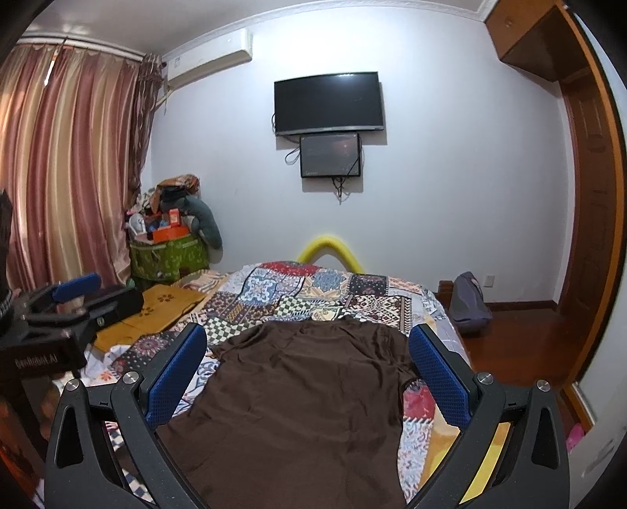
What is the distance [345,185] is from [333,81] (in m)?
0.739

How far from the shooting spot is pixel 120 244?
1.554 metres

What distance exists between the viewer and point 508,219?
1.283 meters

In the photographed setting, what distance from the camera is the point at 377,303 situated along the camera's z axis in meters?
0.763

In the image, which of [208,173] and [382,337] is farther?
[208,173]

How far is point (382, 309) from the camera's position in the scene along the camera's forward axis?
72.4cm

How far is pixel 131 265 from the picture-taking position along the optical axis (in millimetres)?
1630

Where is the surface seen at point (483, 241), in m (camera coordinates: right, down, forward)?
(1.255, -0.131, 1.385)

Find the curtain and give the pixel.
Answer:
(66,176)

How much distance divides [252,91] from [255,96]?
0.206ft

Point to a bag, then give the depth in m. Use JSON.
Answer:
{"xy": [468, 305], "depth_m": 1.233}

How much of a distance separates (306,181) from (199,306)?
3.695 feet

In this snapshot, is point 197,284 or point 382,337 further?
point 197,284

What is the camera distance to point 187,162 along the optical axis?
177.1cm

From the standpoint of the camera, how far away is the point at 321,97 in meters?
1.337

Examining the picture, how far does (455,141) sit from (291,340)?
1.597 m

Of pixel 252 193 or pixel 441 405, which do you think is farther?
pixel 252 193

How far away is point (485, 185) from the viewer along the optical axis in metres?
1.277

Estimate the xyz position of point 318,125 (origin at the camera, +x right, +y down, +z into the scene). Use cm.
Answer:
(7.5, -86.7, 140.0)
